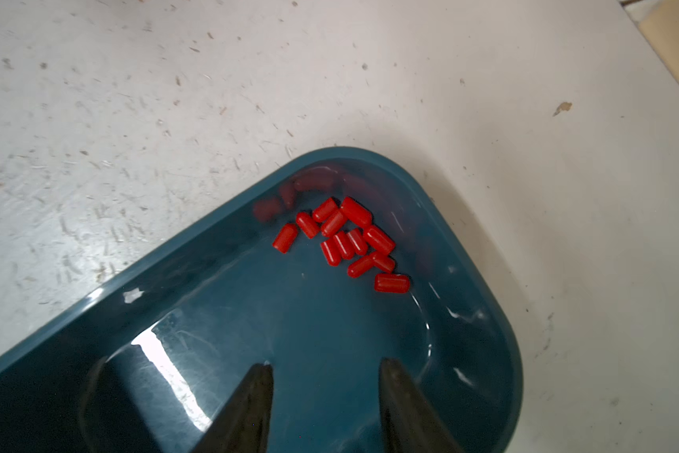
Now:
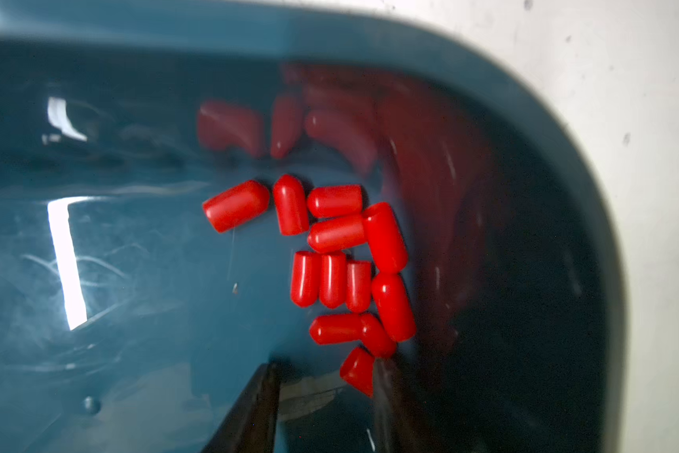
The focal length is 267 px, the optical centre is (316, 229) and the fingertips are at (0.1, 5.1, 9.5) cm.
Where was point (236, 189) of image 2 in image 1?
[282, 231]
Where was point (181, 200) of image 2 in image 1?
[263, 248]
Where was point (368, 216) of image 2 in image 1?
[341, 207]
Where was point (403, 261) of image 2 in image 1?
[367, 217]
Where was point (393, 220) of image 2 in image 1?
[354, 202]
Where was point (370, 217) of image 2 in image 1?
[342, 206]
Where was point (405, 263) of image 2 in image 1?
[372, 217]
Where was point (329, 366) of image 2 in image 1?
[368, 288]
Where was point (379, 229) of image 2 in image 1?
[349, 209]
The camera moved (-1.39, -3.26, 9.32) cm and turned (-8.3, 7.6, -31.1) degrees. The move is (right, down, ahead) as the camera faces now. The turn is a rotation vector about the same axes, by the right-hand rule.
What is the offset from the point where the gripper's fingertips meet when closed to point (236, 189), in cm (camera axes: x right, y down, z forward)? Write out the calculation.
Same point in image 1: (282, 231)
Lens distortion: small, but non-square pixels can throw off triangulation
Depth by eye ≈ 8.7 cm
Right of the camera = (x - centre x) × depth / focal length = (236 - 316) × 8.7 / 267 = -2.6 cm
Down from the camera = (y - centre y) × depth / focal length = (189 - 229) × 8.7 / 267 = -1.3 cm
Offset = (right, down, depth) - fingertips = (-2.6, -1.3, 8.7) - (0.1, 5.1, 9.5) = (-2.7, -6.4, -0.8) cm
Between the fingers? no
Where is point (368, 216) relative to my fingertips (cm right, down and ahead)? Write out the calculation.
Same point in image 1: (341, 207)
Lens distortion: small, but non-square pixels can throw off triangulation
Depth by eye ≈ 9.7 cm
Right of the camera = (x - centre x) × depth / focal length = (368 - 316) × 9.7 / 267 = 1.9 cm
Down from the camera = (y - centre y) × depth / focal length = (216 - 229) × 9.7 / 267 = -0.5 cm
Offset = (right, down, depth) - fingertips = (1.9, -0.5, 9.7) - (0.1, 5.1, 9.5) = (1.8, -5.6, 0.2) cm
Between the fingers? no
